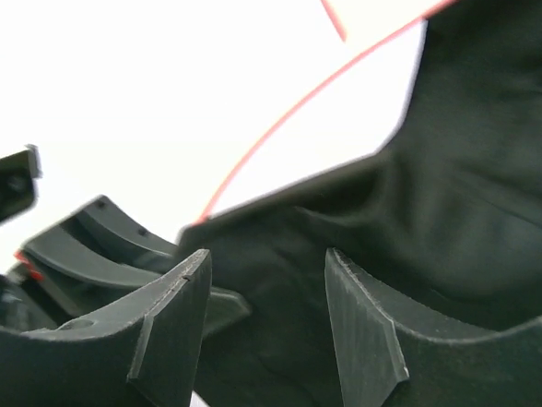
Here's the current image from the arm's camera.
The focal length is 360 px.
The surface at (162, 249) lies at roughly 22.2 centimetres from the camera.
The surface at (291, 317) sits 19.1 centimetres from the camera.
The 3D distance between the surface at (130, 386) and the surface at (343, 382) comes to 7.1 centimetres.
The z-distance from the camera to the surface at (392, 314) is 8.0 centimetres.
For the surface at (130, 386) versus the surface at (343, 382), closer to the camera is the surface at (130, 386).
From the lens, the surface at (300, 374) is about 21.1 centimetres away.
